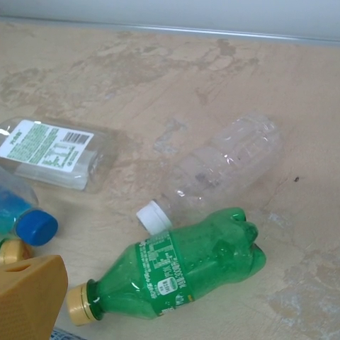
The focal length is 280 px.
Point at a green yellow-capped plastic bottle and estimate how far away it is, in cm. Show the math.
Pixel: (183, 273)
Endpoints: (93, 302), (257, 232)
Size in pixels = sqrt((257 - 93)^2 + (302 - 232)^2) = 178 px
Actual size ≈ 14.0 cm
Distance from the camera = focal length * actual size / size in pixels = 280 * 14.0 / 178 = 22.0 cm
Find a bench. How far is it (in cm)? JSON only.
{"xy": [334, 142], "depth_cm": 33.9}
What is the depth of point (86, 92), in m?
0.400
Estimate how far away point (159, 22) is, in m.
0.555
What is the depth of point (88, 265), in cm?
27.1
